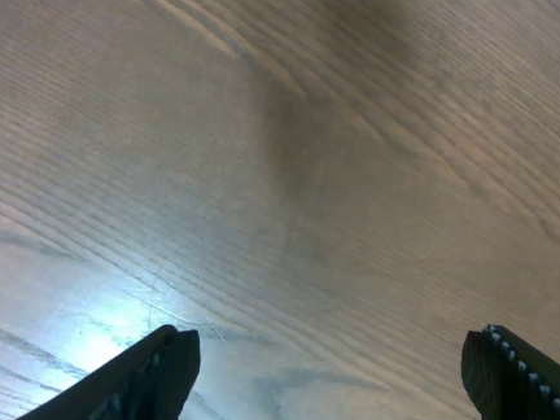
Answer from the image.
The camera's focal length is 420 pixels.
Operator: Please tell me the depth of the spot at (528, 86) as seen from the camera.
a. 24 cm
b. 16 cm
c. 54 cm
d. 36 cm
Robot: d
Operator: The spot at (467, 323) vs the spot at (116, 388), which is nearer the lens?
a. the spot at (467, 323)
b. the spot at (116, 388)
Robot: b
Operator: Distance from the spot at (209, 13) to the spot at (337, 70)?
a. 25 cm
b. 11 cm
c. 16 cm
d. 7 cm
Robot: b
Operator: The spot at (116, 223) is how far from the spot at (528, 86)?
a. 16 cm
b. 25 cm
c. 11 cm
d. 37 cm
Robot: d
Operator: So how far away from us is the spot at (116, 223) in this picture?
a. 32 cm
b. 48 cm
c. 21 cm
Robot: a
